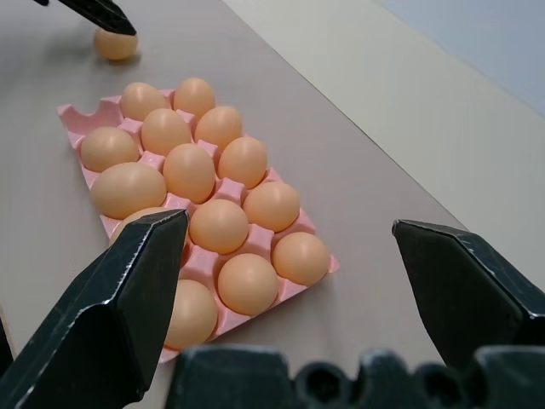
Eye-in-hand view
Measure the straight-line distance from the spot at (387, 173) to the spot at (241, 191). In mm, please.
Approximately 178mm
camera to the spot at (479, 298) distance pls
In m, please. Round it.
Approximately 0.06m
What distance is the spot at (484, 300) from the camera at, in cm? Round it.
Approximately 6cm
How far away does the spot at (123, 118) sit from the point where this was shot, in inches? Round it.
Approximately 12in
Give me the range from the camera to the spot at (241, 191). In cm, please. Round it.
Approximately 26cm
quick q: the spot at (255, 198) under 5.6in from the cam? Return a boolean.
False
